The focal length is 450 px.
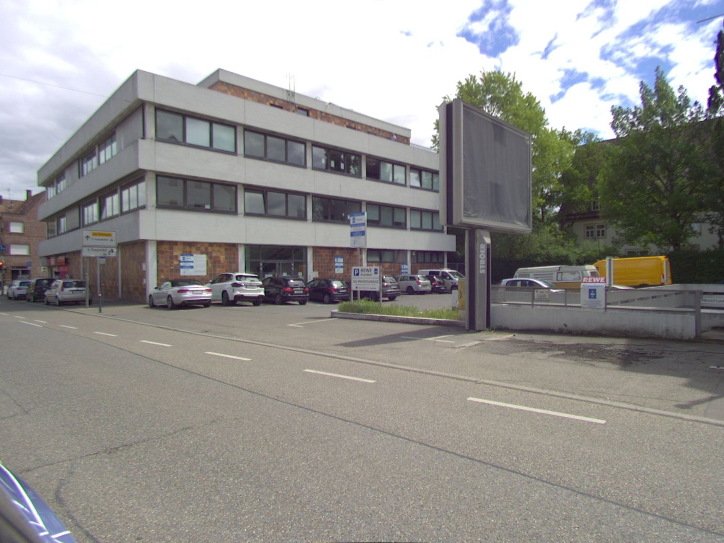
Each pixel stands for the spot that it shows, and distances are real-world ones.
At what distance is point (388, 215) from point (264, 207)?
451 inches

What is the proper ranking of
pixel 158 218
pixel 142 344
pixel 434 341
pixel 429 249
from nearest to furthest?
pixel 434 341, pixel 142 344, pixel 158 218, pixel 429 249

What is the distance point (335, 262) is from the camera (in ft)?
111

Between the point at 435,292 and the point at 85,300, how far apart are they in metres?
22.6

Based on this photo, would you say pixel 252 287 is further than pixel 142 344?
Yes

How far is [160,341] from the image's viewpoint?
11.2 metres

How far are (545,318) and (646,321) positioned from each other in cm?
210

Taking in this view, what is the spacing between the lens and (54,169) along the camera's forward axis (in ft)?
138

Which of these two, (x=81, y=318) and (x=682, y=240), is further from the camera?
(x=682, y=240)

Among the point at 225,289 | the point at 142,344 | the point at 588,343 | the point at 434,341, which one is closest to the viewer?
the point at 588,343

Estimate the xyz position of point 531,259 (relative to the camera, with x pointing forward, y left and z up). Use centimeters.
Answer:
(4065, -1549, 104)

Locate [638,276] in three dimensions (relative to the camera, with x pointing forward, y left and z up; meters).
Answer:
(26.68, -16.82, -0.31)

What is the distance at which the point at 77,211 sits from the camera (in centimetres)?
3725

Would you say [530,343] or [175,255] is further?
[175,255]

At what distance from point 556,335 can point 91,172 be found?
3247cm

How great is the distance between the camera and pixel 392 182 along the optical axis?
125 ft

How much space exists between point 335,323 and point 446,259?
30.6m

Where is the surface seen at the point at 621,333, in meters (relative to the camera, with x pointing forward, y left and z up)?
(9.44, -5.56, -1.29)

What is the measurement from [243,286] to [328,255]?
38.1 ft

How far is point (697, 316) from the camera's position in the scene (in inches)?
337

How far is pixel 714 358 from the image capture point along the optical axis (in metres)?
6.68

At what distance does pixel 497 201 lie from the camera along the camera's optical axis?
11625 mm

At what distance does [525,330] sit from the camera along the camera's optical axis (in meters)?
10.9
